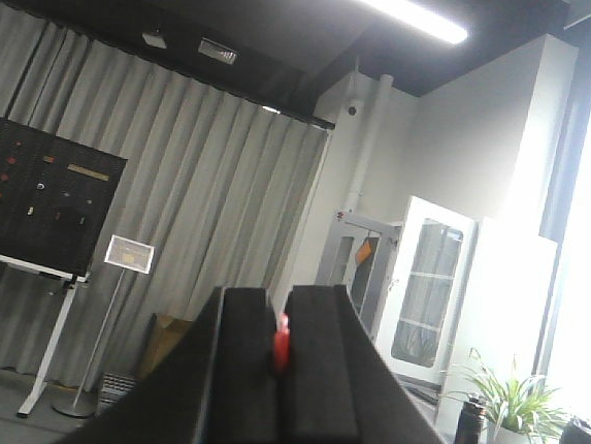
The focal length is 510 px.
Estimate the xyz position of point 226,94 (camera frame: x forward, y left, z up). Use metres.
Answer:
(3.993, 0.550, 1.017)

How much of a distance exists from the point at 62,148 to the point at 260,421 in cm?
325.5

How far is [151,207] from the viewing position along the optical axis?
376.0 centimetres

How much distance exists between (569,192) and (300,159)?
195.6 cm

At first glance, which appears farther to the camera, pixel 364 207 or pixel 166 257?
pixel 364 207

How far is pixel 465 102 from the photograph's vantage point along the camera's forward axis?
3.703m

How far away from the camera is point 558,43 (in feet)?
10.204

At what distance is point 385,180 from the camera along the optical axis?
435.3 cm

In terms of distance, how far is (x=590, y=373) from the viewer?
8.604 feet

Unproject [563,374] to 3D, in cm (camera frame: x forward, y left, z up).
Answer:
(276.4, -139.4, -78.9)

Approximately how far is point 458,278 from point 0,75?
3301 millimetres

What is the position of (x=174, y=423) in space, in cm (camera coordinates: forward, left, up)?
(7.3, 1.7, -2.8)

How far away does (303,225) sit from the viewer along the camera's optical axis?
4088 mm

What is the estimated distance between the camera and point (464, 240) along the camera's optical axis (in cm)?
236.2

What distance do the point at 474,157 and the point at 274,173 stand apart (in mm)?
1510

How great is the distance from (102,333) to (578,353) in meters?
2.718

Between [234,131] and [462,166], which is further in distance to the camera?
[234,131]

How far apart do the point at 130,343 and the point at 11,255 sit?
118.6 cm

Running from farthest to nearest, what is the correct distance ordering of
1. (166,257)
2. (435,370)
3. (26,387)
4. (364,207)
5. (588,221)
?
(364,207), (166,257), (26,387), (588,221), (435,370)

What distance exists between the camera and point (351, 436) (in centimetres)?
7.6

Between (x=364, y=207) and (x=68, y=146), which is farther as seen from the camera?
(x=364, y=207)

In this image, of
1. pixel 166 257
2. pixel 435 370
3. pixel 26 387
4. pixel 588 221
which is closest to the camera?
pixel 435 370

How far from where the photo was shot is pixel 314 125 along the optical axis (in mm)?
4204
